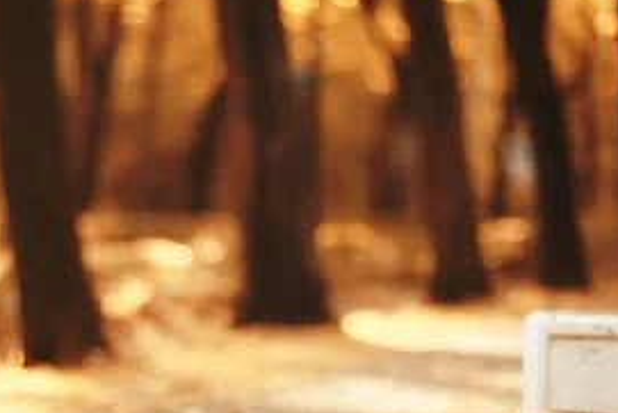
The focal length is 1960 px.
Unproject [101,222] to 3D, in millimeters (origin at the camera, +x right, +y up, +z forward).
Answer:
(-3769, -286, 35532)

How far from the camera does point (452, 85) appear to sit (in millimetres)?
24407

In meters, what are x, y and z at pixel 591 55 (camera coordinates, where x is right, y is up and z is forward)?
(5.11, 2.72, 36.09)

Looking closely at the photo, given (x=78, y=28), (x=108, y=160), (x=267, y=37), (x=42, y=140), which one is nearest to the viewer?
(x=42, y=140)

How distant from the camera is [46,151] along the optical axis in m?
17.5

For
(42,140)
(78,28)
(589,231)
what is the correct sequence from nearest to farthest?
(42,140) < (78,28) < (589,231)

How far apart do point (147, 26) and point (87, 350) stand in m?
19.8

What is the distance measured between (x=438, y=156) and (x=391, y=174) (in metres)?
18.8

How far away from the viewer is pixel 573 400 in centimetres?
998

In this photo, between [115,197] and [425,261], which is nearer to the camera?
[425,261]

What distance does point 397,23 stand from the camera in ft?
109

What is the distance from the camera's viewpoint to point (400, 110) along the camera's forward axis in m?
35.0

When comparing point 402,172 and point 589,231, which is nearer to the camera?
point 589,231

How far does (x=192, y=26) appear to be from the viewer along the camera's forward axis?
125 ft

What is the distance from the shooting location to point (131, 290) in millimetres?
23250

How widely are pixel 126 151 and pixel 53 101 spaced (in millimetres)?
24323

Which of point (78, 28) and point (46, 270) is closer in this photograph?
point (46, 270)

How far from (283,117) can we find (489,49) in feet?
57.3

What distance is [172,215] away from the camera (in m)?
40.8

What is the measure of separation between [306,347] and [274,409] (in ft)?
17.1

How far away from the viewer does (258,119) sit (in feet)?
69.3

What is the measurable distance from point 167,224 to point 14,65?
19.7 m

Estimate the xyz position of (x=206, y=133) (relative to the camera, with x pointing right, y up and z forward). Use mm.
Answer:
(-1879, 1337, 35964)
